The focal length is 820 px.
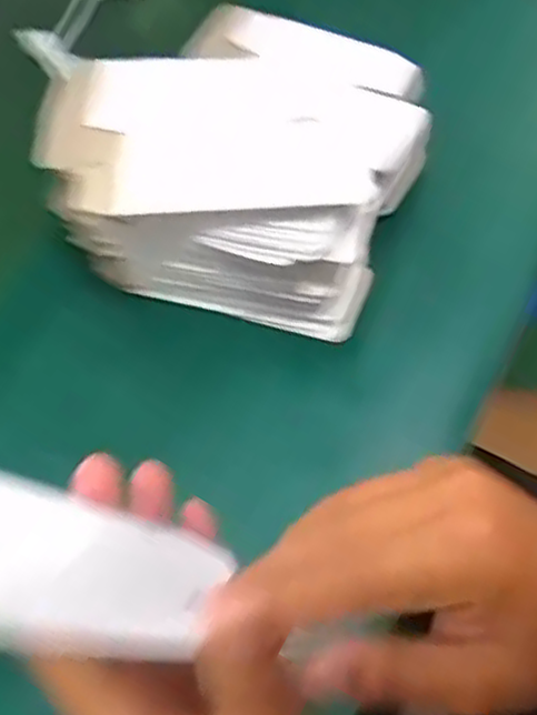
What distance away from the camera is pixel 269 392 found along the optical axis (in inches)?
21.19

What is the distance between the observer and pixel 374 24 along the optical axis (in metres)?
1.26

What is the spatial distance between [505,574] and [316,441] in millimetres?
278

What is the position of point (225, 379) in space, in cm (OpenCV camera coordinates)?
(-2.8, 1.4, 54.5)

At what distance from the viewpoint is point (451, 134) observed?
49.55 inches

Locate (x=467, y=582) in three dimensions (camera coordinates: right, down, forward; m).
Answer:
(0.061, 0.069, 0.250)

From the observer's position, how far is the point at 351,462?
1.711 ft

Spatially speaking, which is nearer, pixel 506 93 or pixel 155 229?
pixel 155 229

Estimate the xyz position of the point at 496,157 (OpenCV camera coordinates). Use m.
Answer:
(0.361, -0.317, 1.265)

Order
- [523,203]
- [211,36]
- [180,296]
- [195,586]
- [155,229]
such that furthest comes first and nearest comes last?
[523,203] > [211,36] > [180,296] > [155,229] > [195,586]

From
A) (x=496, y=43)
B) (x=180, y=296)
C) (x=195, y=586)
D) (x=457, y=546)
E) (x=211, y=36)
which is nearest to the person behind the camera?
(x=457, y=546)

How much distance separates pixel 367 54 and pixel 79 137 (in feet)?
0.71

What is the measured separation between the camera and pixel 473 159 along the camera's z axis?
1.29 metres

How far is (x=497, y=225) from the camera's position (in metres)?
1.28

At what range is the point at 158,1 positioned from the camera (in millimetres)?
812

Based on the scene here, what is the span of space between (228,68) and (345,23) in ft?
2.85

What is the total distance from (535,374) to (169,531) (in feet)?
3.98

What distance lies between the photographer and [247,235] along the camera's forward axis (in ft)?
1.57

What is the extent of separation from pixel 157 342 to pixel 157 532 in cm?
24.7

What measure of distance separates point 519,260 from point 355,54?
820mm

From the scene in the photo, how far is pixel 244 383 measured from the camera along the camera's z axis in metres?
0.54

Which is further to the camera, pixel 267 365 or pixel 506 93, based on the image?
pixel 506 93

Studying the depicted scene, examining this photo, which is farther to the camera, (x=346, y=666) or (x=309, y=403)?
(x=309, y=403)
